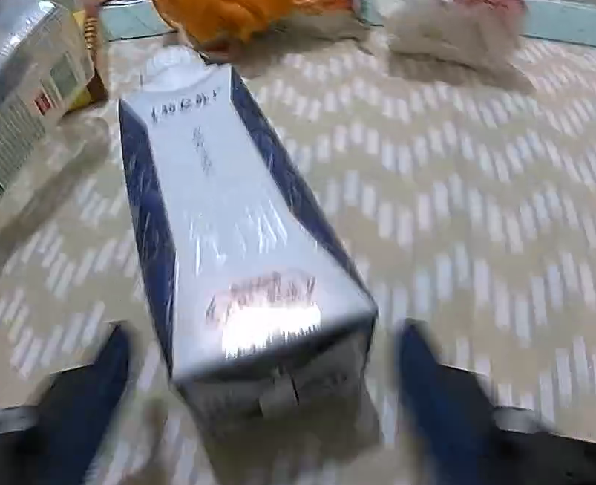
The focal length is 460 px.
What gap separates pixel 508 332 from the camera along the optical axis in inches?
5.24

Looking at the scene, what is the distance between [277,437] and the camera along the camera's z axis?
4.79 inches

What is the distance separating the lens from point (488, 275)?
147 millimetres

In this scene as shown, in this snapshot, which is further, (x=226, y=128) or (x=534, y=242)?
(x=534, y=242)

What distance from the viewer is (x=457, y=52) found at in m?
0.22

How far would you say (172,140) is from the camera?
0.422 feet

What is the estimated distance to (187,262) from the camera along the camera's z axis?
3.97 inches

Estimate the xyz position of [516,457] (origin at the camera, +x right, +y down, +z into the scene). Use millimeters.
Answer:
(37, 36, 64)

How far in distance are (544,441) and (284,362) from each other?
0.05 m

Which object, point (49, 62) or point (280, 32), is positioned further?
point (280, 32)

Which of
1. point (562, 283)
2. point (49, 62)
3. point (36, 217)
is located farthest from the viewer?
point (36, 217)

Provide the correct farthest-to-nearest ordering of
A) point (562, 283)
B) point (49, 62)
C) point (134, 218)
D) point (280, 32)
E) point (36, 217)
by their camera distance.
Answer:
point (280, 32) > point (36, 217) > point (49, 62) > point (562, 283) > point (134, 218)

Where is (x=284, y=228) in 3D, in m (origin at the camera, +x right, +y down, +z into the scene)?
(-0.003, -0.003, 0.105)

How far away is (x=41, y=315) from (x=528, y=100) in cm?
24.3

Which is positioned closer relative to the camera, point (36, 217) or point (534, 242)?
point (534, 242)

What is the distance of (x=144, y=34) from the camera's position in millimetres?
296

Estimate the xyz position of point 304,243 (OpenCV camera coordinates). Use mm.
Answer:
(2, 0, 102)

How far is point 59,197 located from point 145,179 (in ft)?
0.33

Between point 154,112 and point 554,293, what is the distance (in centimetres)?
14.7

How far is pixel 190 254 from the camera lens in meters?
0.10

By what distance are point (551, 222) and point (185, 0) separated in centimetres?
22.8

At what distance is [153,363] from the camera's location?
0.14 m
